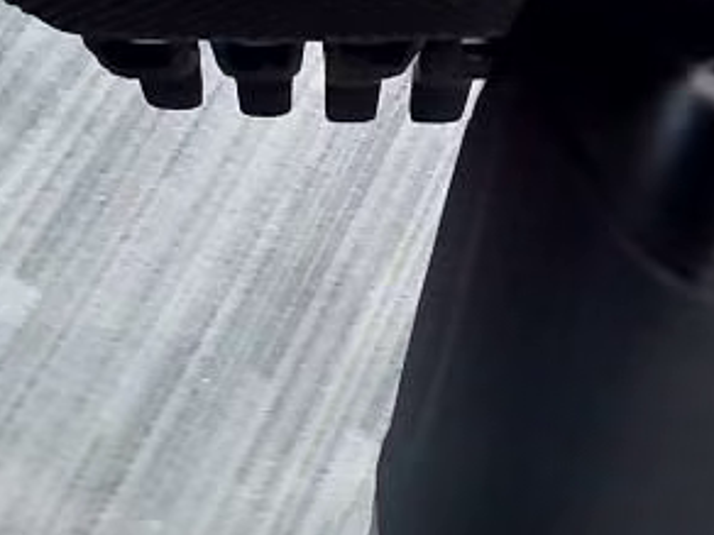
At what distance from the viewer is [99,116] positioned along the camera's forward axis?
0.54 m

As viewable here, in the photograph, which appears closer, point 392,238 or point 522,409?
point 522,409

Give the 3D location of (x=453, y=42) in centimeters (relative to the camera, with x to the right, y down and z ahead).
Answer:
(1.0, -2.4, 7.7)

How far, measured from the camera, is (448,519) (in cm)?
6.8

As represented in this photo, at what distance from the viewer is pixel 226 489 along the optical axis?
56.7 centimetres

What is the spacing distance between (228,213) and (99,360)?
146 mm

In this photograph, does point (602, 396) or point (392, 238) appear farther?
point (392, 238)

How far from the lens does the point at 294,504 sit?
0.59 meters

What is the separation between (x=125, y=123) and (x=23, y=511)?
28.5 centimetres

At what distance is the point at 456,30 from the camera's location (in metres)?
0.07

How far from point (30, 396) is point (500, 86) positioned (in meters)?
0.52

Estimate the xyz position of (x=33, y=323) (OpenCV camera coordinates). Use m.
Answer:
(-0.232, 0.039, 0.514)

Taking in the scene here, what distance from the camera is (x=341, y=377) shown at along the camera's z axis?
61.3cm

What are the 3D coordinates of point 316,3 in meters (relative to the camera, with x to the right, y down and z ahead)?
(-0.004, -0.024, 0.063)

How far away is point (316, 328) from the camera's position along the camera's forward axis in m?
0.60

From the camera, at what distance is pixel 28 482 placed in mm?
510

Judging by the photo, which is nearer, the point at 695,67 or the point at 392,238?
the point at 695,67

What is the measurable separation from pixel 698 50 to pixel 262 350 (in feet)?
1.80

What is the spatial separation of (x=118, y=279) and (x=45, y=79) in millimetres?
159

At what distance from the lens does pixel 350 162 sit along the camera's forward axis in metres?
0.62

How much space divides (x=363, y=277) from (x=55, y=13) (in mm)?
560
